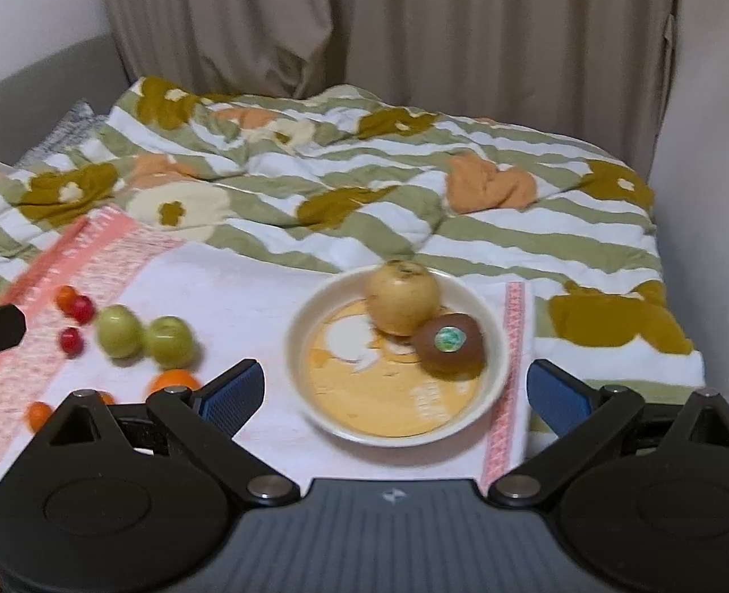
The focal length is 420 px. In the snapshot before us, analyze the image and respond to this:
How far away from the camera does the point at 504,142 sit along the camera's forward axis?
1.077 meters

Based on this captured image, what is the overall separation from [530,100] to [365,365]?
122.5cm

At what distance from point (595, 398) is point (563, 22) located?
4.402 ft

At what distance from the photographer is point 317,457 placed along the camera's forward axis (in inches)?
12.63

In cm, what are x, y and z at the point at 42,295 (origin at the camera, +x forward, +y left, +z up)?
(46.7, 45.3, -0.9)

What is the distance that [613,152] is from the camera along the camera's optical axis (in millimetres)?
1219

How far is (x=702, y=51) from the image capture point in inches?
25.61

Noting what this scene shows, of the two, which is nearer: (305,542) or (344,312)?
(305,542)

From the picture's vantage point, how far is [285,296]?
45.1cm

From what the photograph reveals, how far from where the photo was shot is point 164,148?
3.521 ft

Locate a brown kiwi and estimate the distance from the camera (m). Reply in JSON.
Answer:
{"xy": [450, 345], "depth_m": 0.341}

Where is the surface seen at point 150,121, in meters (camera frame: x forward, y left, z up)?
(1.086, 0.658, 0.515)

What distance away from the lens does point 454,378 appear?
359mm

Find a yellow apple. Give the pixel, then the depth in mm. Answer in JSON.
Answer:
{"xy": [403, 297], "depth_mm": 365}

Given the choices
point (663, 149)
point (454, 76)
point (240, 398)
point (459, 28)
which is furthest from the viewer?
point (454, 76)

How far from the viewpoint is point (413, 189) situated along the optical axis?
0.842 metres

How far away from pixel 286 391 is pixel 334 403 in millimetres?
48

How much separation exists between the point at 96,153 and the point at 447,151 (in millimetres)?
1043

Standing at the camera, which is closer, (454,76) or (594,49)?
(594,49)

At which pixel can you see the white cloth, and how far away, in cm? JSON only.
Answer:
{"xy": [251, 284], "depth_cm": 46.9}

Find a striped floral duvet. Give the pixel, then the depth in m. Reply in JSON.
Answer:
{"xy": [358, 187], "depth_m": 0.935}
